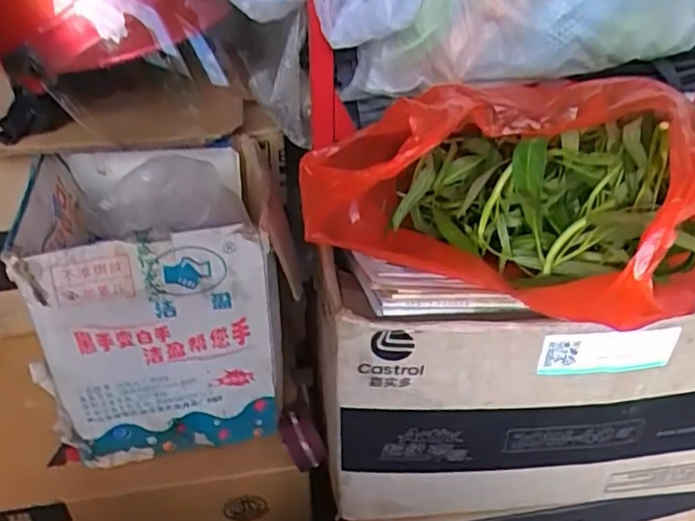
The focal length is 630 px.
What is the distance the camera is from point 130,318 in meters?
0.530

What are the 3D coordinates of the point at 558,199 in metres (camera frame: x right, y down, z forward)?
(0.168, -0.048, 0.500)

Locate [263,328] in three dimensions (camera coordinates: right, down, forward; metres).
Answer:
(-0.076, 0.062, 0.573)

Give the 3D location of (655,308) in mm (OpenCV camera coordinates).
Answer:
(156, 24, 319)

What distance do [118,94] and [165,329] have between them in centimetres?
24.8

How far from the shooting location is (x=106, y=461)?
614 millimetres

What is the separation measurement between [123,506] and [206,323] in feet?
0.693

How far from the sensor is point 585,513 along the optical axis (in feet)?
1.973

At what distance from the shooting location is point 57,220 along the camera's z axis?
0.604 m

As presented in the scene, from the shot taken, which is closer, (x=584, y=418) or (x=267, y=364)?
(x=584, y=418)

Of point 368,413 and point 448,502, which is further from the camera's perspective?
point 448,502

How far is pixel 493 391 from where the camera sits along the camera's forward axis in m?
0.491

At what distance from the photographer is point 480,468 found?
21.37 inches

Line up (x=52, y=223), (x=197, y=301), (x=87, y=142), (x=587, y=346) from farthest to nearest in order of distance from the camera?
(x=87, y=142) > (x=52, y=223) > (x=197, y=301) > (x=587, y=346)

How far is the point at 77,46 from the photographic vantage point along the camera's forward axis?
24.83 inches

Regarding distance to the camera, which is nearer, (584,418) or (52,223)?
(584,418)

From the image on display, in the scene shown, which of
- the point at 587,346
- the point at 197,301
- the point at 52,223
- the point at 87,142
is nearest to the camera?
the point at 587,346

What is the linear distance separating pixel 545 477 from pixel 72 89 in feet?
1.890

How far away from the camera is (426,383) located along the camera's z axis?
0.486 meters

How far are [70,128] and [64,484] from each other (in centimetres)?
35.4

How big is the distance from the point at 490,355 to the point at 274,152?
0.376m

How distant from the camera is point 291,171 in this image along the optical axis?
726 mm

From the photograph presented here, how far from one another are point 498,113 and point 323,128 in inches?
7.71
